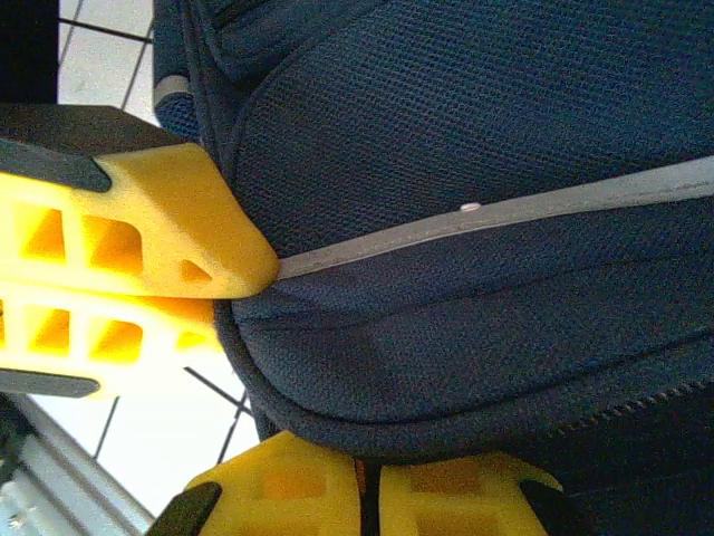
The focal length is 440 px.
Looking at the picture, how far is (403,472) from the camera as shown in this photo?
66mm

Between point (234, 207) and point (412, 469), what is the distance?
0.219 ft

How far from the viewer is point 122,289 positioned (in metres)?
0.086

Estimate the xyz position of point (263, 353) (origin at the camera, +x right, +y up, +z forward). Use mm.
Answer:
(-17, -15, 81)

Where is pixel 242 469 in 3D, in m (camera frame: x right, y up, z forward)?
(-0.018, -0.030, 0.067)

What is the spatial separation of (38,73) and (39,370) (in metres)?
0.079

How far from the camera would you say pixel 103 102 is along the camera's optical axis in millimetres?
349

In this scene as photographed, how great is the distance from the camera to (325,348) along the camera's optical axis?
7.9 centimetres

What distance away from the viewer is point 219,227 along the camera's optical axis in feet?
0.300

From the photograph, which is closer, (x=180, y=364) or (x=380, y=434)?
(x=380, y=434)

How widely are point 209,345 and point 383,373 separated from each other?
0.042 meters

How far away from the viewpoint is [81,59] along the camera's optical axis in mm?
366

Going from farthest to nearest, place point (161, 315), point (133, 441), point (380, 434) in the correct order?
1. point (133, 441)
2. point (161, 315)
3. point (380, 434)

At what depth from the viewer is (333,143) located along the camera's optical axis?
10.8 centimetres

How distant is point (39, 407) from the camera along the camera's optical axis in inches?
13.70
